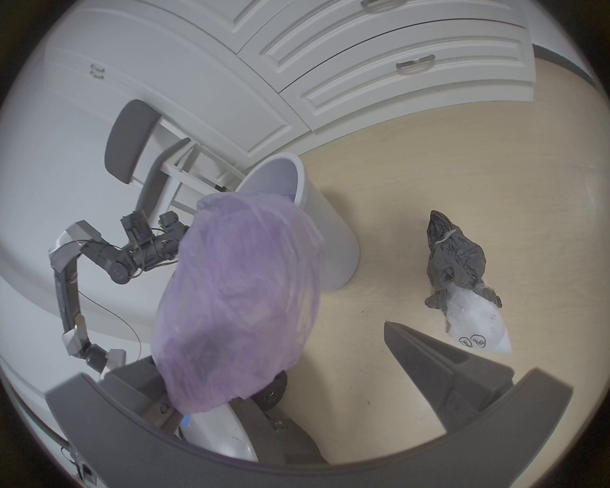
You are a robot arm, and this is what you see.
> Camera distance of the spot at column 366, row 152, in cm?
Roughly 45.2 cm.
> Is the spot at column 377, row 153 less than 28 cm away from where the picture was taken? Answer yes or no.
No
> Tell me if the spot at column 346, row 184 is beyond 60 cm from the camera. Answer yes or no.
No
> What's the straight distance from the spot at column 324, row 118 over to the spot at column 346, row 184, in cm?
Looks like 26.0 cm.
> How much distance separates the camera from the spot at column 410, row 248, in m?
About 0.296 m from the camera.
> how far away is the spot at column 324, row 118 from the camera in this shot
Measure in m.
Estimated at 0.475 m.
